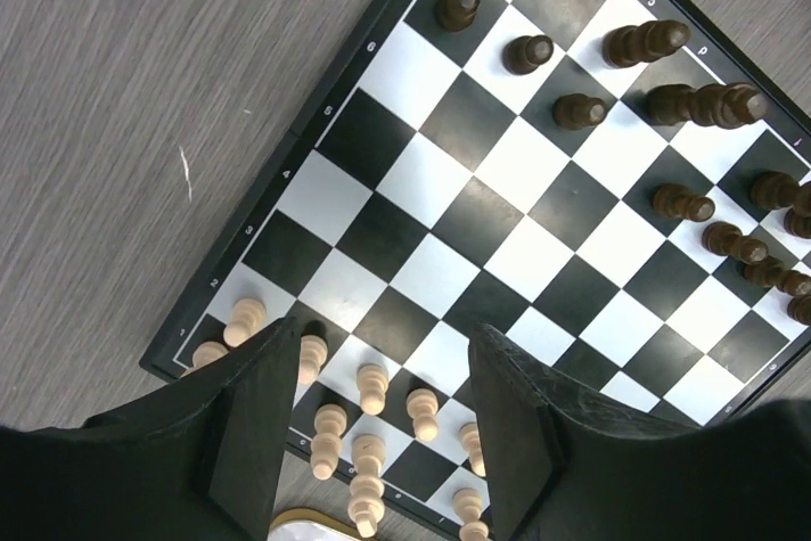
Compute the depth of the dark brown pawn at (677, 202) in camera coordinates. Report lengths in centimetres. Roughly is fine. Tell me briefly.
Estimated at 22 centimetres.

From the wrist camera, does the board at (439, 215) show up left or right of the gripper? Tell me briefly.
Confirmed: right.

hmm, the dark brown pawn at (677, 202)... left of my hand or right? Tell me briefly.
From what I can see, right.

